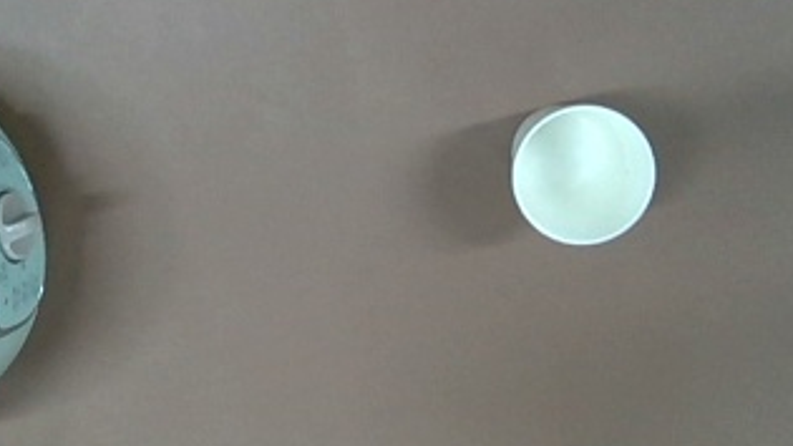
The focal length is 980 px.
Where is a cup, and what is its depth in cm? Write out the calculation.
Pixel: (577, 160)
Edge pixels: (512, 173), (655, 173)
Size in pixels = 655 − 512 = 143 px
Actual size ≈ 7.6 cm
Distance from the camera = focal length × actual size / size in pixels = 980 × 7.6 / 143 = 52.1 cm
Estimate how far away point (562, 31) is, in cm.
60.1
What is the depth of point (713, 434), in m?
0.636
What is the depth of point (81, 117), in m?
0.626
